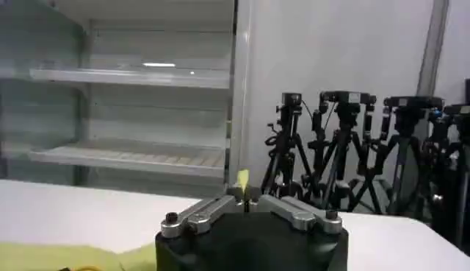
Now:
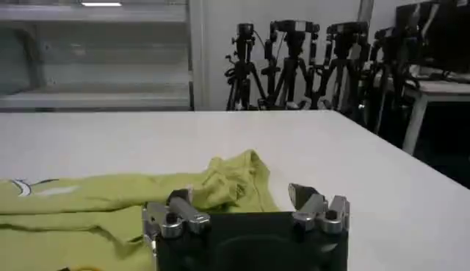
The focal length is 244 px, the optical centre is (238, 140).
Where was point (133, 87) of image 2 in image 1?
[168, 148]
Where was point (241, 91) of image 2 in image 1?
[283, 165]
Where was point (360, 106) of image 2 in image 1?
[435, 197]
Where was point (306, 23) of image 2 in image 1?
[361, 94]
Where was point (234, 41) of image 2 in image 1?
[278, 110]
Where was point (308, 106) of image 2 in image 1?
[360, 185]
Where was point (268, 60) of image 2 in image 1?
[315, 132]
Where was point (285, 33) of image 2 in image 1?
[336, 103]
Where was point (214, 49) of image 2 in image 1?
[255, 114]
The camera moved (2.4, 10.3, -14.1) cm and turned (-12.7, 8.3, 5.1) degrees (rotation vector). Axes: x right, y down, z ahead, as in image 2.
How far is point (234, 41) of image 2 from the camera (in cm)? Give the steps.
Same point in image 1: (278, 110)
Lens distortion: small
Without the rotation = (278, 110) rotated by (12.7, -8.3, -5.1) degrees = (238, 51)
Shift in y = 51 - 41 = 10 px
Pixels from centre = 51 - 140 = -89 px
Depth = (focal length * move down - pixels from centre * move ahead) / shift = (244 * 10.3 - (-89) * (-14.1)) / 10 = (2513.2 - 1254.9) / 10 = 1258.3 / 10 = 125.8 cm
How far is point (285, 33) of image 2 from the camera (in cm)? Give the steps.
Same point in image 1: (336, 103)
Lens distortion: small
Without the rotation = (336, 103) rotated by (12.7, -8.3, -5.1) degrees = (296, 41)
Shift in x = 296 - 285 = 11 px
Pixels from centre = 296 - 238 = 58 px
Depth = (focal length * move right - pixels from centre * move ahead) / shift = (244 * 2.4 - 58 * (-14.1)) / 11 = (585.6 - (-817.8)) / 11 = 1403.4 / 11 = 127.6 cm
